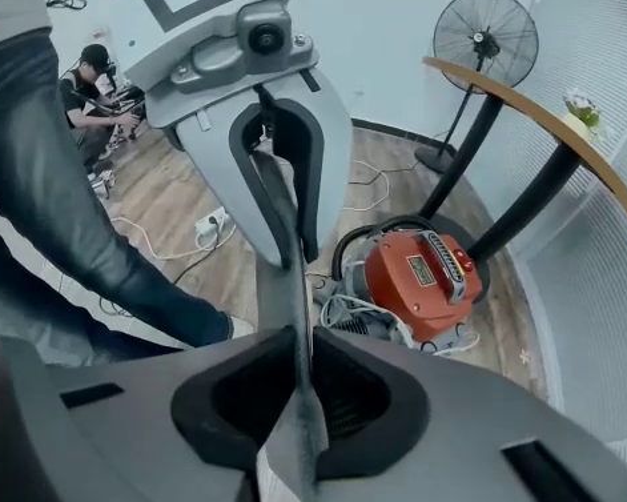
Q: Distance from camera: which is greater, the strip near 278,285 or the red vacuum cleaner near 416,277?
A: the red vacuum cleaner
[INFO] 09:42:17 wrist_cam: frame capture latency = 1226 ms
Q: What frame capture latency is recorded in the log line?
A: 1226 ms
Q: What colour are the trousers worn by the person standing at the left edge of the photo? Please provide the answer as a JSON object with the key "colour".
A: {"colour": "blue"}
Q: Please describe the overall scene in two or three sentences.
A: The photo shows a wide-angle view of a room, with grey gripper parts occupying the foreground. A person stands at the left while another, wearing a dark cap, crouches in the background with equipment in hand. A red machine, a standing fan and a curved table with dark legs are on the right, and several cords lie across the floor.
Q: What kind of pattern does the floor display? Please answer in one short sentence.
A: The floor has a wood-grain pattern laid out in planks.
